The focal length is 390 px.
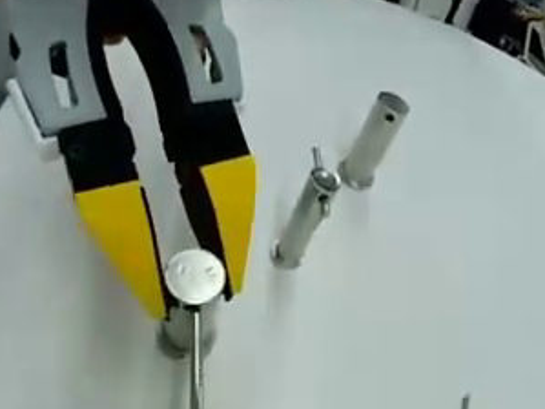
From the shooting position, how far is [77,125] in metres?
0.107

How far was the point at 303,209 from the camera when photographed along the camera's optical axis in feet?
0.548

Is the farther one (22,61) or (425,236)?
(425,236)

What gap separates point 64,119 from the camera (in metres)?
0.105

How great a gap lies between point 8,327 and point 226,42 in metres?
0.160

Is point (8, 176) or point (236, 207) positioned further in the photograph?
point (8, 176)

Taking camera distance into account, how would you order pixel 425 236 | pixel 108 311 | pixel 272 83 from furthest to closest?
pixel 272 83 → pixel 425 236 → pixel 108 311

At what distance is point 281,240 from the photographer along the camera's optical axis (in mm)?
195

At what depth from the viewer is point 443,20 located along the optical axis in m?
1.731

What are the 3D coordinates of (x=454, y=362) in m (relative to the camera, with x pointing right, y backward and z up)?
(0.109, -0.191, -0.083)

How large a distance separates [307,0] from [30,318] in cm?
44.4

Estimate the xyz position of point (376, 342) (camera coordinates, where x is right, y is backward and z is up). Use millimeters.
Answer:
(56, -187, -68)

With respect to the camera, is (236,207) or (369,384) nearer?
(236,207)

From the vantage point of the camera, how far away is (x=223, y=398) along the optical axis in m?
0.153

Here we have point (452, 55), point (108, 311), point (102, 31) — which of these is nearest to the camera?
point (102, 31)

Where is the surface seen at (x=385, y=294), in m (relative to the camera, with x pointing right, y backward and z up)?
(0.064, -0.205, -0.047)

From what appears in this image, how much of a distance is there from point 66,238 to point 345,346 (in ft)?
0.504

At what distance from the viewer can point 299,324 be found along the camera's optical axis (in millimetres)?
183

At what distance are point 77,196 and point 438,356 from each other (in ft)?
0.638

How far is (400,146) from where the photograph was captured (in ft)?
0.941

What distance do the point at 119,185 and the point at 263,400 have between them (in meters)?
0.113

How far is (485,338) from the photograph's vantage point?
0.205 meters

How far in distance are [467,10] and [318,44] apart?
1.927 meters
